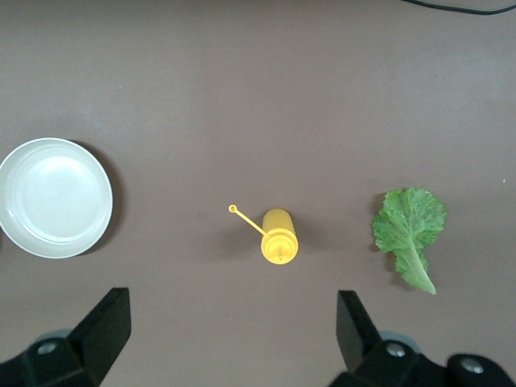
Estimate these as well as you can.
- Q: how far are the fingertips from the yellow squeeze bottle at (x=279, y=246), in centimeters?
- about 28.3cm
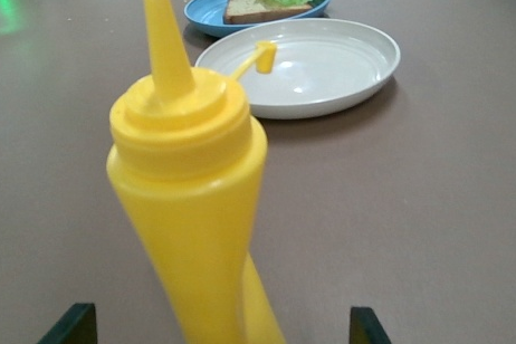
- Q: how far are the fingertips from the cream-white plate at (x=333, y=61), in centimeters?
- about 33.7cm
